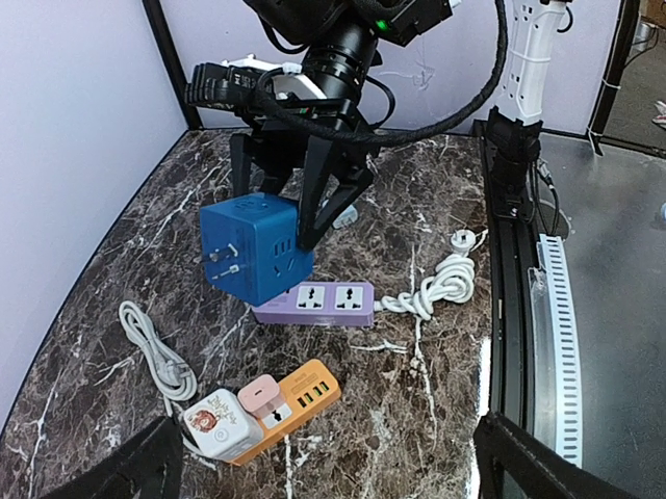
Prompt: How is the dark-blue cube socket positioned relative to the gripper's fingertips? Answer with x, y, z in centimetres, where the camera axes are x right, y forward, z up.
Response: (-4.6, 12.6, 4.9)

